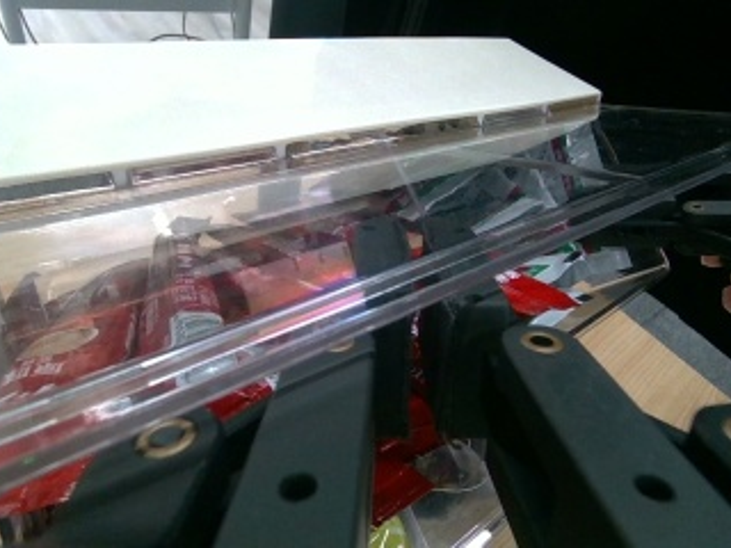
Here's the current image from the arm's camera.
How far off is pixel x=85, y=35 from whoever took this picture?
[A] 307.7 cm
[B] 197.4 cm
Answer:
B
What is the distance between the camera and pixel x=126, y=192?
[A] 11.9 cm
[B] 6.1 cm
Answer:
A
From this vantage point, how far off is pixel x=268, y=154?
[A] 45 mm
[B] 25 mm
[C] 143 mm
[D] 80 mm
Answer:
C
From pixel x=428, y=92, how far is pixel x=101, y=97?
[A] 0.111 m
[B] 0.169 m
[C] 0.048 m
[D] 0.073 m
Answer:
A
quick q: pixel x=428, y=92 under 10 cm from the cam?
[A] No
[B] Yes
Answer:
A
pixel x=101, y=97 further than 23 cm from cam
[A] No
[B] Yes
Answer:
A
